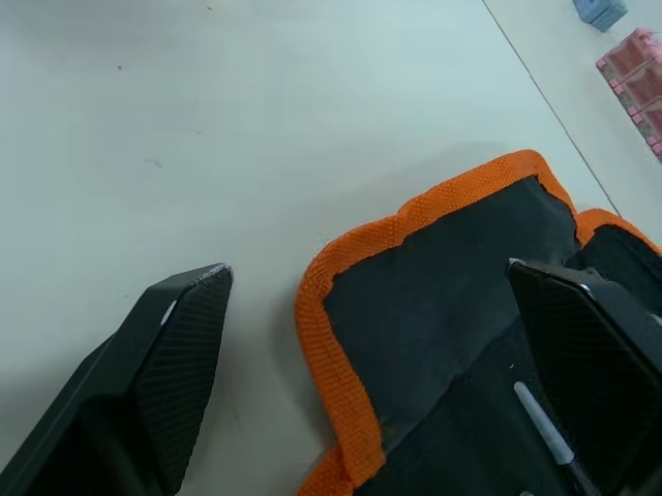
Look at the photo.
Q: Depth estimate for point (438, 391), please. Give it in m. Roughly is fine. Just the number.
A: 0.11
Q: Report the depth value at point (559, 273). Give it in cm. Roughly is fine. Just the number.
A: 8
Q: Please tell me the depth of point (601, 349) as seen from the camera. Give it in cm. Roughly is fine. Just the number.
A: 6
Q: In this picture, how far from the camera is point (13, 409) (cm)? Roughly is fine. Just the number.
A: 7
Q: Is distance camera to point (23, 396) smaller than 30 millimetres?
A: no
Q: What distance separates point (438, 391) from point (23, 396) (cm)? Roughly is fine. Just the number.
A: 9
